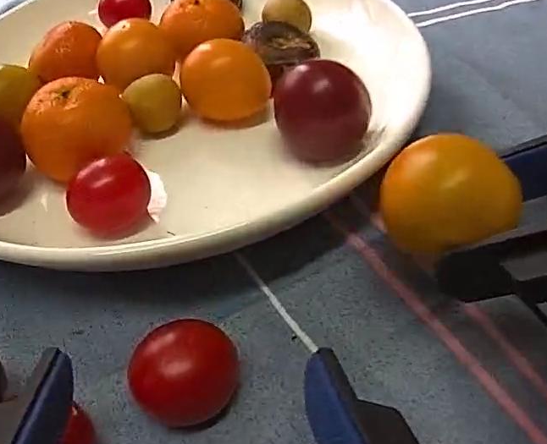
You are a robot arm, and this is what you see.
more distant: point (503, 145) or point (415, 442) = point (503, 145)
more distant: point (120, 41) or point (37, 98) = point (120, 41)
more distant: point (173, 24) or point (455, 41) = point (455, 41)
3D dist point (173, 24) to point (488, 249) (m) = 0.185
